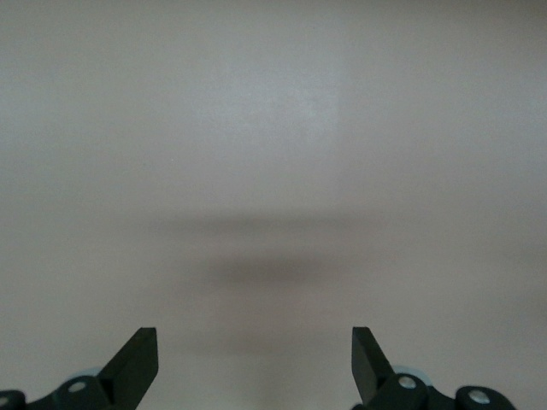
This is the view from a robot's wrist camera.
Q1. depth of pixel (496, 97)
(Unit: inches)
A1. About 21.4 inches from the camera.

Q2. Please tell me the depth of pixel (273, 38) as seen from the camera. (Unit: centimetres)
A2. I'd say 52.5 centimetres.

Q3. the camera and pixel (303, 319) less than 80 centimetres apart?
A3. Yes

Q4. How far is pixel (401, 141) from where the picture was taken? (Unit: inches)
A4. Looks like 21.8 inches.

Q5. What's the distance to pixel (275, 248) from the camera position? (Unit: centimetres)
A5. The depth is 57.8 centimetres.

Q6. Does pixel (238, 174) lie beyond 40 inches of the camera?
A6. No

